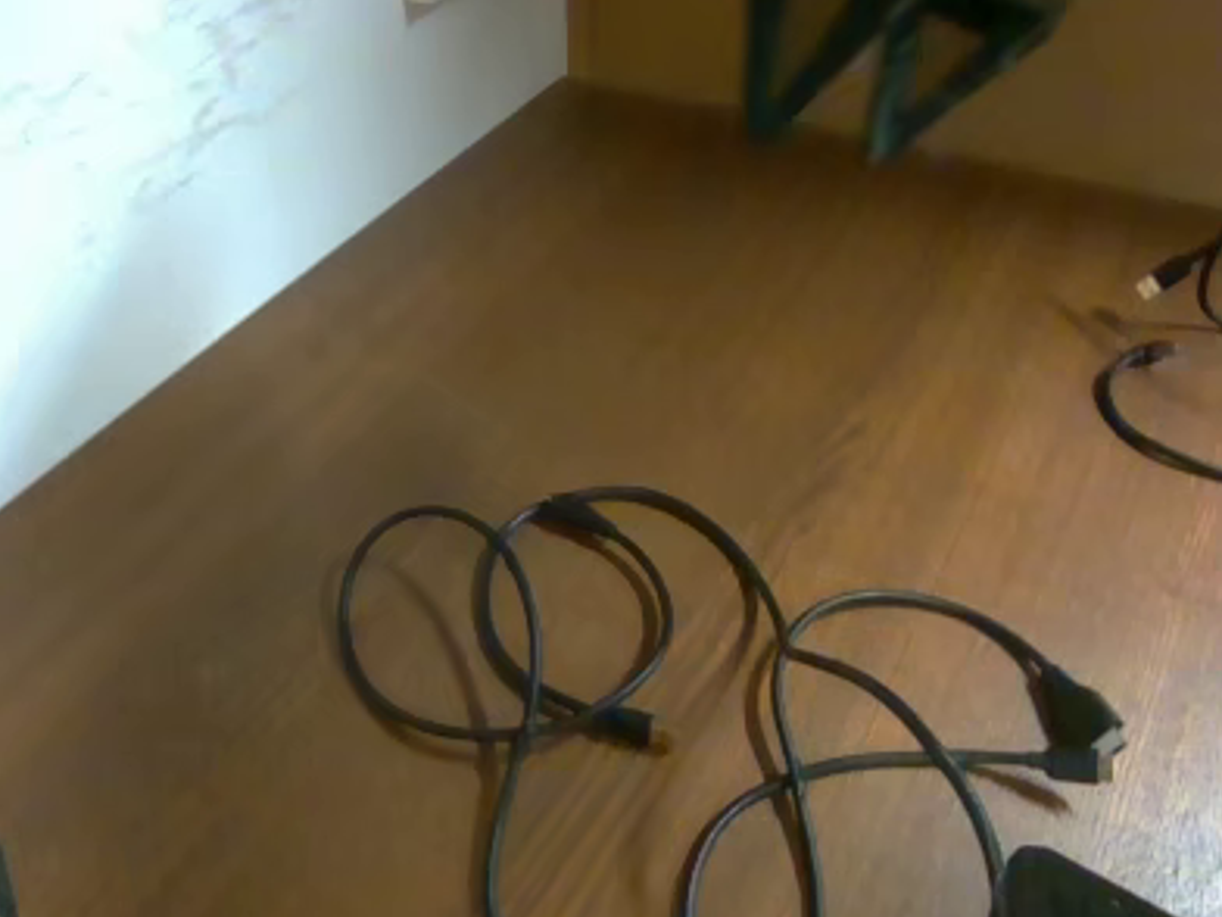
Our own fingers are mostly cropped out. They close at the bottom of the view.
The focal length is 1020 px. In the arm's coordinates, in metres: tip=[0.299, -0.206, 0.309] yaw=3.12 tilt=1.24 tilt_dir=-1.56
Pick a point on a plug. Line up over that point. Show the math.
Plug: pixel (1083, 722)
Spot straight below the gripper: below the picture
Error right in the picture ≈ 0.229 m
Error up in the picture ≈ 0.220 m
Picture right, in the arm's axes = (cos(yaw), sin(yaw)) = (cos(3.12), sin(3.12)) = (-1.000, 0.022)
Picture up, in the arm's axes = (-sin(yaw), cos(yaw)) = (-0.022, -1.000)
Move = error right × picture right + error up × picture up = 0.229 × (-1.000, 0.022) + 0.220 × (-0.022, -1.000) = (-0.234, -0.215) m
Target = tip + move = (0.299, -0.206) + (-0.234, -0.215) = (0.065, -0.421) m
Length of the move = √((-0.234)² + (-0.215)²) = 0.318 m
Lined up to begin with (within 0.02 m)? 0.318 ≥ 0.02, so no
